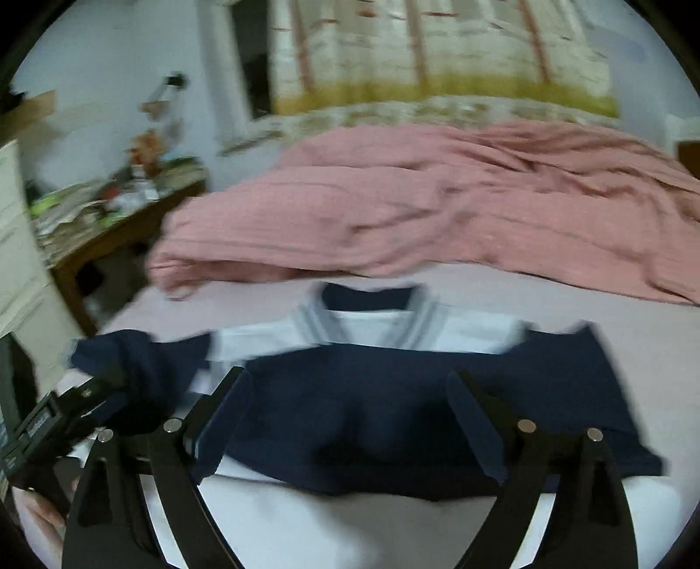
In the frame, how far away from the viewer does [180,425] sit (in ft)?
0.215

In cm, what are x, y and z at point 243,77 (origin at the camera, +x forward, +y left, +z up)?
(100.3, 56.0, 116.1)

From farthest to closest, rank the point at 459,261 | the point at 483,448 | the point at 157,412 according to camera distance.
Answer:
the point at 459,261
the point at 157,412
the point at 483,448

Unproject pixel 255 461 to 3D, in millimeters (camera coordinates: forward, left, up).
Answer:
(184, 77, -139)

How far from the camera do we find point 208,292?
0.514 metres

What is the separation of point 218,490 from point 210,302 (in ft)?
1.233

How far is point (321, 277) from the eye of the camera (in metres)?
0.467

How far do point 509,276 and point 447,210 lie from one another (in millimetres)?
150

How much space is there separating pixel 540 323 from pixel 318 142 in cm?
56.3

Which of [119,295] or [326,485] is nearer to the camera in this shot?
[326,485]

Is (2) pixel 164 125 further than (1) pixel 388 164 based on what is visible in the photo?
Yes

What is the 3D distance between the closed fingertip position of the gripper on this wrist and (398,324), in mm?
198

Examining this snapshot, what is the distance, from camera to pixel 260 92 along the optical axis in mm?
1052

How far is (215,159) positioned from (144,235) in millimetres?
532

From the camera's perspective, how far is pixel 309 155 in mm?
557

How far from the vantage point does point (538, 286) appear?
32.6cm

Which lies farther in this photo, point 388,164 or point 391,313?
point 388,164

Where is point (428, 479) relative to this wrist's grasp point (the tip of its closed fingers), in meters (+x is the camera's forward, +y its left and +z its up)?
(0.020, -0.055, -0.092)

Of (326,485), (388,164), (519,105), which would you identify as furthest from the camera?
(519,105)

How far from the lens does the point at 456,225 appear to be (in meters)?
0.412

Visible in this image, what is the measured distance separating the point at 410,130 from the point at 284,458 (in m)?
0.632

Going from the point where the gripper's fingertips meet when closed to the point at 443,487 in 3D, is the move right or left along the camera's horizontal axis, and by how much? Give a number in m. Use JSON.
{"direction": "right", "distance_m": 0.066}

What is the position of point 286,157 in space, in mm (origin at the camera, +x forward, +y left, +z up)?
(595, 153, 341)

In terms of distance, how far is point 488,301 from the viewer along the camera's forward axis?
32.7cm

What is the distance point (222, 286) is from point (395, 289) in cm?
37.0

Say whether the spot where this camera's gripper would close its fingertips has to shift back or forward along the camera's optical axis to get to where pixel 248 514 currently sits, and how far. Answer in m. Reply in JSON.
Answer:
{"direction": "forward", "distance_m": 0.024}

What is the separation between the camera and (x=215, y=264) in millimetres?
503
